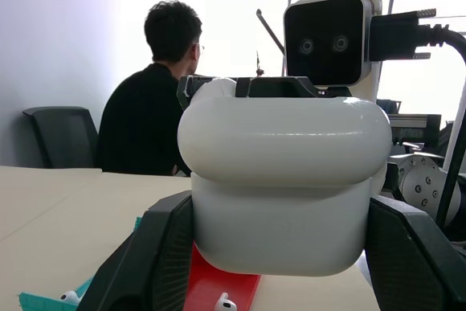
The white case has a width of 4.8 cm.
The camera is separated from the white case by 8.3 cm.
